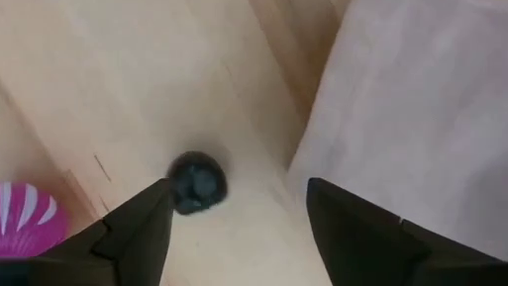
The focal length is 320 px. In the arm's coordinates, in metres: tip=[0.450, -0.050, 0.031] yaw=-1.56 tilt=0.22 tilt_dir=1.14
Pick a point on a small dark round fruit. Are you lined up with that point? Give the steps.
Small dark round fruit: at (195, 173)
Spot straight below the gripper: (252, 160)
Error right in the picture ≈ -0.022 m
Error up in the picture ≈ -0.004 m
Picture right, in the arm's axes = (cos(yaw), sin(yaw)) = (cos(-1.56), sin(-1.56)) = (0.011, -1.000)
Picture up, in the arm's axes = (-sin(yaw), cos(yaw)) = (1.000, 0.011)
Move = error right × picture right + error up × picture up = -0.022 × (0.011, -1.000) + (-0.004) × (1.000, 0.011) = (-0.004, 0.022) m
Target = tip + move = (0.450, -0.050) + (-0.004, 0.022) = (0.446, -0.028) m
Distance to move = √((-0.004)² + 0.022²) = 0.022 m
Lined up (within 0.02 m)? 0.022 ≥ 0.02, so no
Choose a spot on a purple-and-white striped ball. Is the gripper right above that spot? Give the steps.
Purple-and-white striped ball: at (2, 221)
Spot straight below the gripper: (252, 160)
Error right in the picture ≈ -0.094 m
Error up in the picture ≈ -0.020 m
Picture right, in the arm's axes = (cos(yaw), sin(yaw)) = (cos(-1.56), sin(-1.56)) = (0.011, -1.000)
Picture up, in the arm's axes = (-sin(yaw), cos(yaw)) = (1.000, 0.011)
Move = error right × picture right + error up × picture up = -0.094 × (0.011, -1.000) + (-0.020) × (1.000, 0.011) = (-0.021, 0.094) m
Target = tip + move = (0.450, -0.050) + (-0.021, 0.094) = (0.429, 0.044) m
Distance to move = √((-0.021)² + 0.094²) = 0.096 m
Lined up (within 0.02 m)? 0.096 ≥ 0.02, so no
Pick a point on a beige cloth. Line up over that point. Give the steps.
Beige cloth: at (418, 139)
Spot straight below the gripper: (252, 160)
Error right in the picture ≈ 0.056 m
Error up in the picture ≈ 0.017 m
Picture right, in the arm's axes = (cos(yaw), sin(yaw)) = (cos(-1.56), sin(-1.56)) = (0.011, -1.000)
Picture up, in the arm's axes = (-sin(yaw), cos(yaw)) = (1.000, 0.011)
Move = error right × picture right + error up × picture up = 0.056 × (0.011, -1.000) + 0.017 × (1.000, 0.011) = (0.018, -0.056) m
Target = tip + move = (0.450, -0.050) + (0.018, -0.056) = (0.468, -0.106) m
Distance to move = √(0.018² + (-0.056)²) = 0.059 m
Lined up before moving (within 0.02 m)? 0.059 ≥ 0.02, so no
